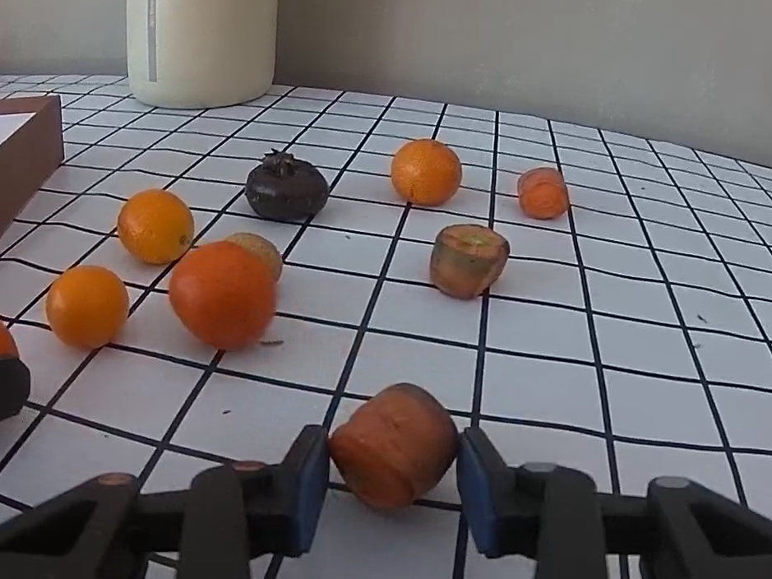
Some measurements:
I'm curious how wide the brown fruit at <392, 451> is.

~2.9 centimetres.

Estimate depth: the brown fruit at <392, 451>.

~13.4 centimetres.

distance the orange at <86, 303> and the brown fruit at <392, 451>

~13.3 centimetres.

